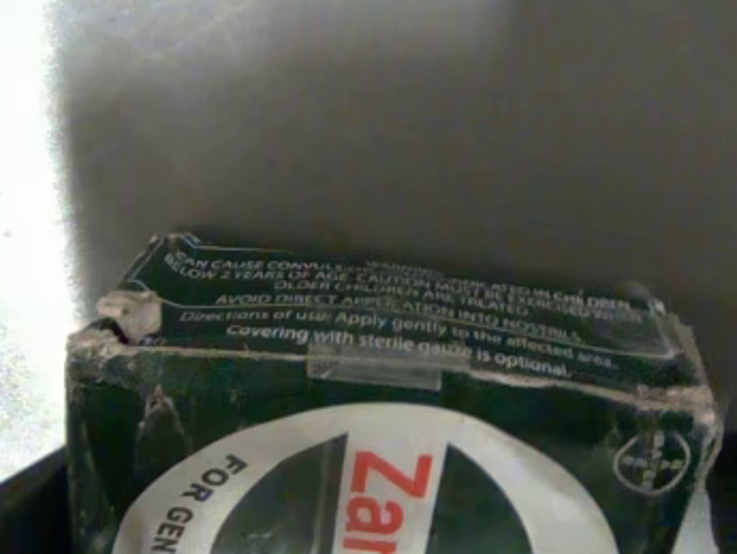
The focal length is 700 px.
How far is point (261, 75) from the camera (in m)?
0.076
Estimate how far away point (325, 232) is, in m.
0.082
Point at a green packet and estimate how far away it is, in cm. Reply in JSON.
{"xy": [385, 437], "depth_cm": 6.5}
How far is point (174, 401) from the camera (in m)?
0.063
